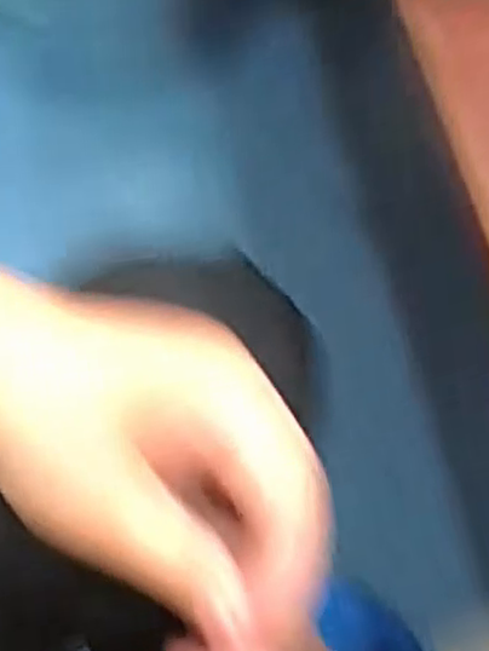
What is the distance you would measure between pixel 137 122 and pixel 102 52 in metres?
0.115

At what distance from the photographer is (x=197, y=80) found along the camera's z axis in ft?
4.536

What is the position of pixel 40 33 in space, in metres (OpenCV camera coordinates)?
(-0.315, -0.436, 1.363)

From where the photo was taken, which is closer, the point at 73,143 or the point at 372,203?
the point at 372,203

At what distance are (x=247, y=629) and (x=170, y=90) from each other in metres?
1.275

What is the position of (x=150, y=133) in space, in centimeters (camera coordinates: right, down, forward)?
(-15.6, -30.3, 143.5)

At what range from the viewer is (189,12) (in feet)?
4.453

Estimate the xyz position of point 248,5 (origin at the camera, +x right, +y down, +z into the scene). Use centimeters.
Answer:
(0.2, -46.3, 134.7)

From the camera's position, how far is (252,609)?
0.213 metres

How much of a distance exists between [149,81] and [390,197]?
1.422ft

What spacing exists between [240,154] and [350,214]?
222 millimetres

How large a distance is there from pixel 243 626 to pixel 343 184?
113.9 centimetres

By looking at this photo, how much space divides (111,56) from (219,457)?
127.5 cm

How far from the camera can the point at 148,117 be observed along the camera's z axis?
142.6 centimetres

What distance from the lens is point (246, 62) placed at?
1.344 metres

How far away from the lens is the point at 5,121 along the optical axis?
1437 mm

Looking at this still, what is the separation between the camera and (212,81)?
1384 mm

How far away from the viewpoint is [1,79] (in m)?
1.399

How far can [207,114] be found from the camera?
141.1cm
